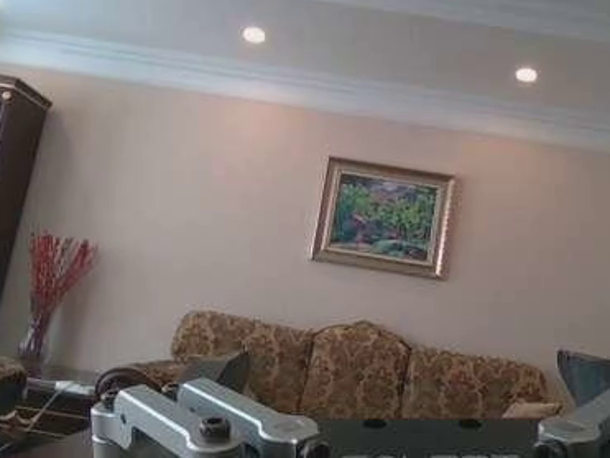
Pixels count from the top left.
**Question:** How far from the camera would you say the spot at pixel [32, 350] is?
**Answer:** Estimated at 12.0 ft.

**Question:** Which object lies further away from the lens, the spot at pixel [602, 30] or the spot at pixel [115, 61]?
**Answer:** My answer is the spot at pixel [115, 61].

**Question:** Need to know the nearer one: the spot at pixel [308, 27] or the spot at pixel [339, 128].
**Answer:** I'd say the spot at pixel [308, 27].

**Question:** I'm wondering how far the spot at pixel [291, 355] is from the spot at pixel [308, 27].
**Answer:** They're about 5.7 ft apart.

**Question:** Find the distance between the spot at pixel [291, 355] and the camera.
**Answer:** 11.3 ft or so.

**Question:** distance camera the spot at pixel [295, 207]
**Answer:** It's 12.6 ft away.

**Question:** what's the real distance the spot at pixel [602, 30] to the spot at pixel [295, 207]
**Answer:** Looks like 6.3 ft.

